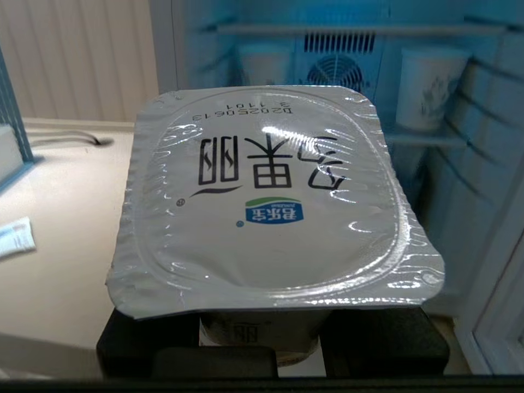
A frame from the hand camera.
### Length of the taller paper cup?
97 millimeters

